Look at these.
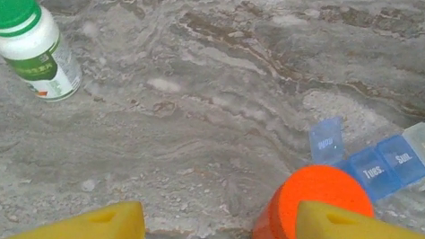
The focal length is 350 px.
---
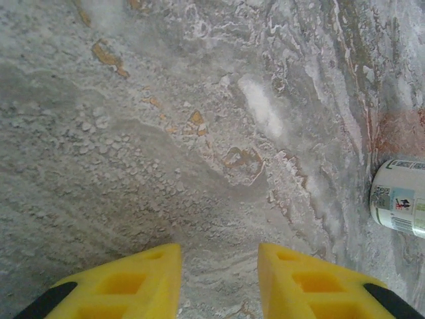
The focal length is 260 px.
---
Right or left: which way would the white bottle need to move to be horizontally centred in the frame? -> left
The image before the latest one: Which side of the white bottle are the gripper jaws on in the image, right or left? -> right
